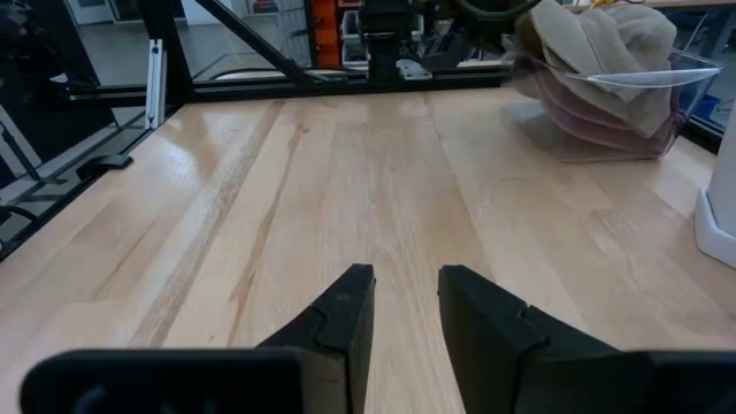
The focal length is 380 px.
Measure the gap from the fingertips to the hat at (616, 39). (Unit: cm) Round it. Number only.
39
